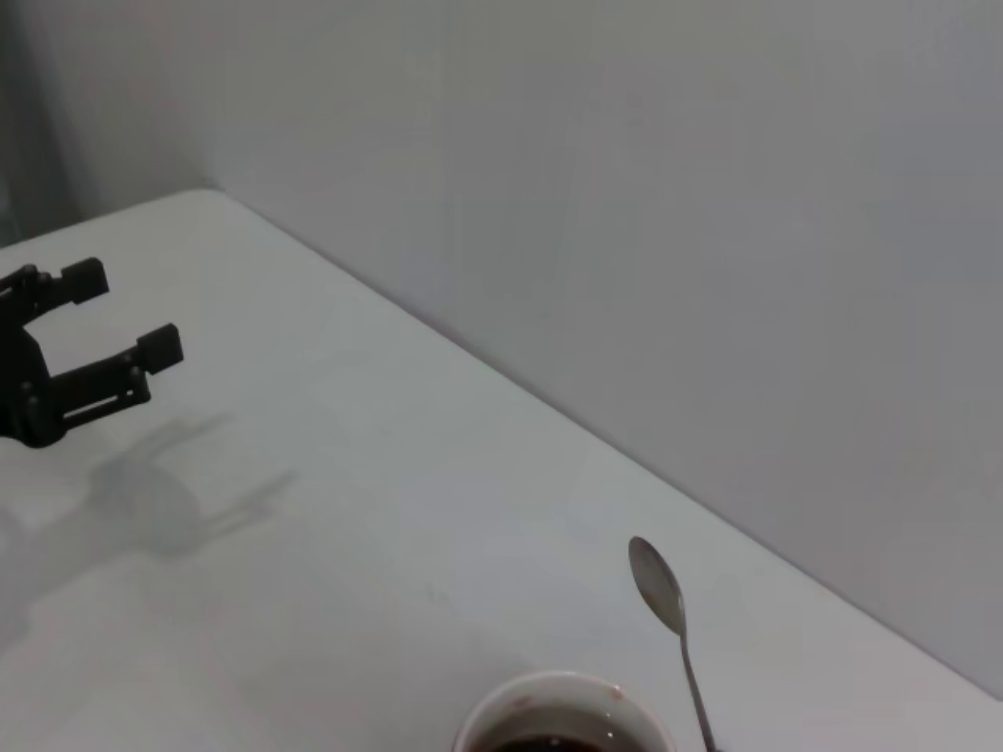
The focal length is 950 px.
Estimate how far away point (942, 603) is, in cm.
46.4
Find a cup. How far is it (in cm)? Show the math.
Location: (575, 705)
Edges: (470, 711), (649, 711)
Apparent size = 649 − 470 = 179 px
True size ≈ 6.5 cm
Depth = focal length × true size / apparent size = 950 × 6.5 / 179 = 34.5 cm
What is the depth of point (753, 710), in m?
0.450
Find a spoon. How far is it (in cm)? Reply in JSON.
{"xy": [660, 588], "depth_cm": 50.3}
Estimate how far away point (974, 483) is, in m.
0.419
